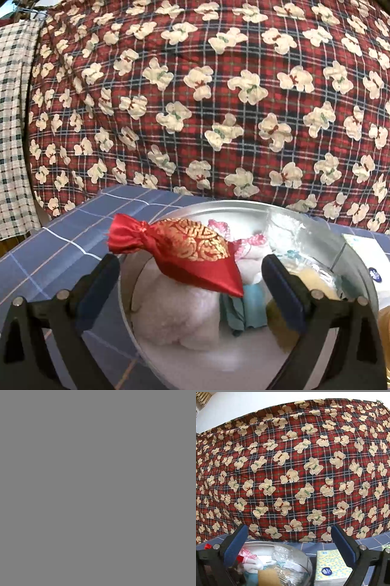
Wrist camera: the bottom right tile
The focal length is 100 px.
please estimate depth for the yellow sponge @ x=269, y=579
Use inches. ~5.3 in
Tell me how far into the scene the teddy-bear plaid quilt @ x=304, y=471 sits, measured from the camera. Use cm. ~41.0 cm
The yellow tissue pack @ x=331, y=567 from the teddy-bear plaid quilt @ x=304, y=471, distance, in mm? ~343 mm
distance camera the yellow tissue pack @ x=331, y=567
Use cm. ~17.1 cm
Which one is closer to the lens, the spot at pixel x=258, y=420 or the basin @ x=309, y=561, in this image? the basin @ x=309, y=561
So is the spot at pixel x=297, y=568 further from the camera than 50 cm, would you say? no
